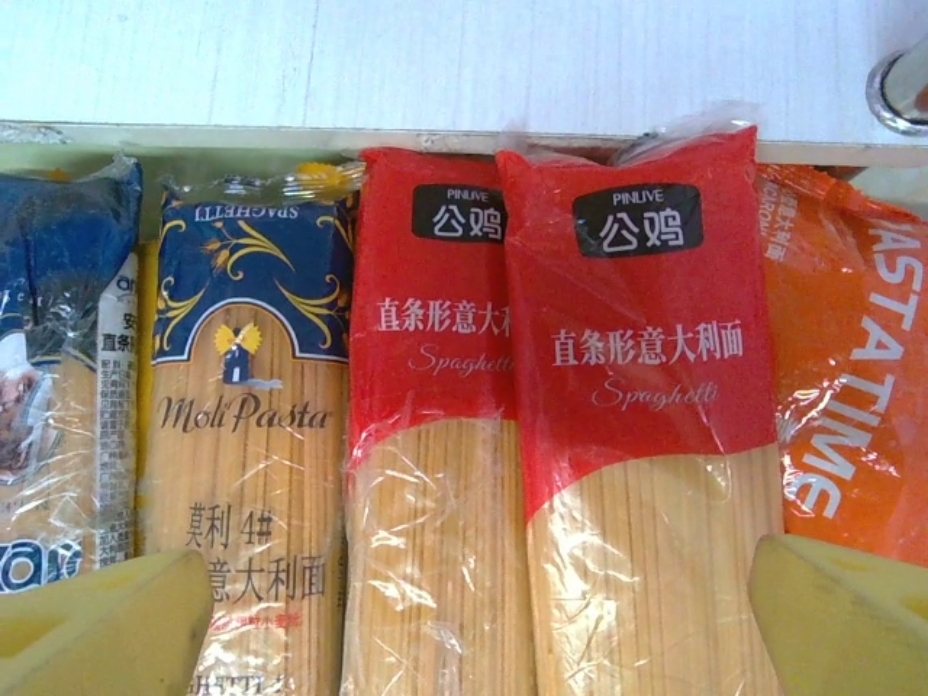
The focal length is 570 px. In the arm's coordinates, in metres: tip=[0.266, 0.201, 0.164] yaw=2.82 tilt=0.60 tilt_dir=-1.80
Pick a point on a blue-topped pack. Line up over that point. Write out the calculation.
Blue-topped pack: at (254, 406)
Where the gripper would land: (497, 502)
Error right in the image ≈ -0.084 m
Error up in the image ≈ 0.035 m
Image right, in the arm's axes = (cos(yaw), sin(yaw)) = (cos(2.82), sin(2.82)) = (-0.949, 0.316)
Image up, in the arm's axes = (-sin(yaw), cos(yaw)) = (-0.316, -0.949)
Move = error right * image right + error up * image up = -0.084 * (-0.949, 0.316) + 0.035 * (-0.316, -0.949) = (0.069, -0.060) m
Goal = tip + move = (0.266, 0.201) + (0.069, -0.060) = (0.335, 0.141) m
Distance to move = sqrt(0.069^2 + (-0.060)^2) = 0.091 m
Lined up before moving (within 0.02 m)? 0.091 >= 0.02, so no
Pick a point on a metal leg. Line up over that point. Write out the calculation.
Metal leg: at (906, 87)
Where the gripper would land: (497, 502)
Error right in the image ≈ 0.141 m
Error up in the image ≈ 0.133 m
Image right, in the arm's axes = (cos(yaw), sin(yaw)) = (cos(2.82), sin(2.82)) = (-0.949, 0.316)
Image up, in the arm's axes = (-sin(yaw), cos(yaw)) = (-0.316, -0.949)
Move = error right * image right + error up * image up = 0.141 * (-0.949, 0.316) + 0.133 * (-0.316, -0.949) = (-0.176, -0.082) m
Goal = tip + move = (0.266, 0.201) + (-0.176, -0.082) = (0.090, 0.119) m
Distance to move = sqrt((-0.176)^2 + (-0.082)^2) = 0.194 m
Lined up before moving (within 0.02 m)? 0.194 >= 0.02, so no
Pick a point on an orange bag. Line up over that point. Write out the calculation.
Orange bag: at (848, 377)
Where the gripper would land: (497, 502)
Error right in the image ≈ 0.119 m
Error up in the image ≈ 0.039 m
Image right, in the arm's axes = (cos(yaw), sin(yaw)) = (cos(2.82), sin(2.82)) = (-0.949, 0.316)
Image up, in the arm's axes = (-sin(yaw), cos(yaw)) = (-0.316, -0.949)
Move = error right * image right + error up * image up = 0.119 * (-0.949, 0.316) + 0.039 * (-0.316, -0.949) = (-0.125, 0.001) m
Goal = tip + move = (0.266, 0.201) + (-0.125, 0.001) = (0.141, 0.202) m
Distance to move = sqrt((-0.125)^2 + 0.001^2) = 0.125 m
Lined up before moving (within 0.02 m)? 0.125 >= 0.02, so no
